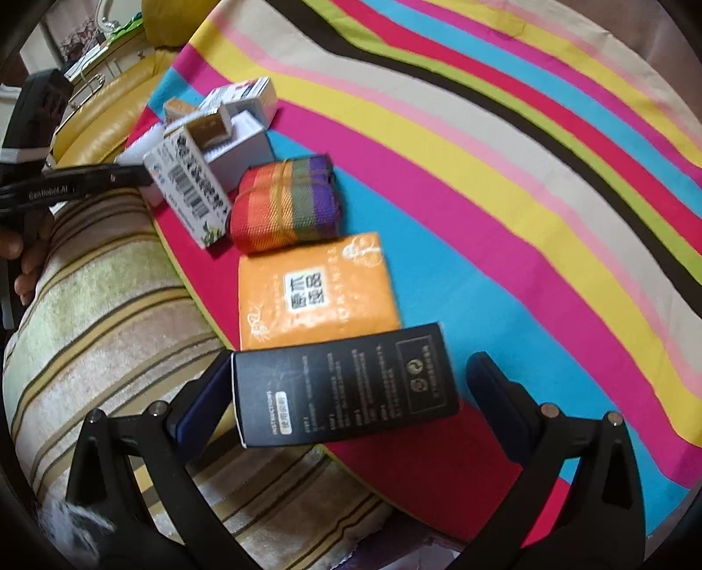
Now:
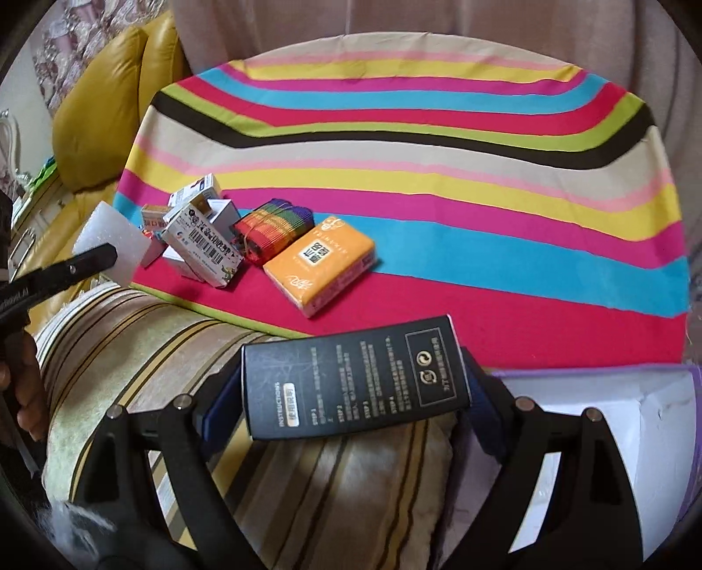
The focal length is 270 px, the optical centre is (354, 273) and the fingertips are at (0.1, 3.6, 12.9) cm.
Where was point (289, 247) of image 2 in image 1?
[281, 254]
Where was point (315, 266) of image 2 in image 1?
[289, 314]
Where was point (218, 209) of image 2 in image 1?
[239, 137]
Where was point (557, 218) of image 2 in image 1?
[643, 370]
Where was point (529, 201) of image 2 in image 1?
[632, 326]
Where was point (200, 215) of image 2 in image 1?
[193, 146]
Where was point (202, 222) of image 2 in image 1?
[192, 157]
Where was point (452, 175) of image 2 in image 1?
[576, 230]
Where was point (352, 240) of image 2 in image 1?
[368, 302]
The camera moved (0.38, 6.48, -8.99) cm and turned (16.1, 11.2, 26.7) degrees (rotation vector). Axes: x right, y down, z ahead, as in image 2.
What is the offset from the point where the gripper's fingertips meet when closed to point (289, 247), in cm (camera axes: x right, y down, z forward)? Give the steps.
In image 1: (281, 254)
Lens distortion: small
Corrected for the turn = (281, 254) rotated by (-16.1, -11.2, -26.7) degrees = (236, 382)
Shift in y = 382 − 247 = 135 px
Pixels from centre = 382 − 273 = 109 px
Depth = (focal length × move down − pixels from centre × move ahead) / shift = (270 × 6.48 − 109 × (-8.99)) / 135 = (1749.6 − (-979.91)) / 135 = 2729.51 / 135 = 20.2 cm
Right of the camera = (x − centre x) × depth / focal length = (289 − 354) × 20.2 / 270 = -4.9 cm
Down from the camera = (y − centre y) × depth / focal length = (247 − 273) × 20.2 / 270 = -1.9 cm
Offset = (right, down, depth) − fingertips = (-4.9, -1.9, 20.2) − (0.1, 3.6, 12.9) = (-5.0, -5.5, 7.3) cm
If I closed now, would that point be between the fingertips? no
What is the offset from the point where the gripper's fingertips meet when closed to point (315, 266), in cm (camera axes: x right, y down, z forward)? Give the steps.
In image 1: (289, 314)
Lens distortion: small
Corrected for the turn = (289, 314) rotated by (-16.1, -11.2, -26.7) degrees = (271, 444)
Shift in y = 444 − 266 = 178 px
Pixels from centre = 444 − 273 = 171 px
Depth = (focal length × move down − pixels from centre × move ahead) / shift = (270 × 6.48 − 171 × (-8.99)) / 178 = (1749.6 − (-1537.29)) / 178 = 3286.89 / 178 = 18.5 cm
Right of the camera = (x − centre x) × depth / focal length = (315 − 354) × 18.5 / 270 = -2.7 cm
Down from the camera = (y − centre y) × depth / focal length = (266 − 273) × 18.5 / 270 = -0.5 cm
Offset = (right, down, depth) − fingertips = (-2.7, -0.5, 18.5) − (0.1, 3.6, 12.9) = (-2.8, -4.1, 5.6) cm
If I closed now, would that point be between the fingertips? no
